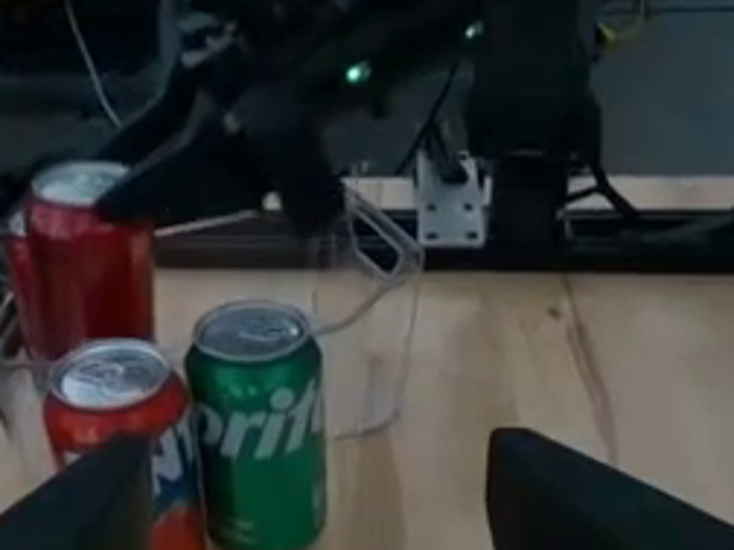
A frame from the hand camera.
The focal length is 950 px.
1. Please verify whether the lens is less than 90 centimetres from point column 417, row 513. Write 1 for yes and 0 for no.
1
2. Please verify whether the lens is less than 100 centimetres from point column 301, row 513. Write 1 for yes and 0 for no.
1
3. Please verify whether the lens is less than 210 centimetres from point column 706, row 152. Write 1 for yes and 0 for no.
0
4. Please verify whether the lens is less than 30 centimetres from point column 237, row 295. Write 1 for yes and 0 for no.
0
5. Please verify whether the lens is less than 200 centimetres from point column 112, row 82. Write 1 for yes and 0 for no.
0
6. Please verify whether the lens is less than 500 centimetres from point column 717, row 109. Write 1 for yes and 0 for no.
1
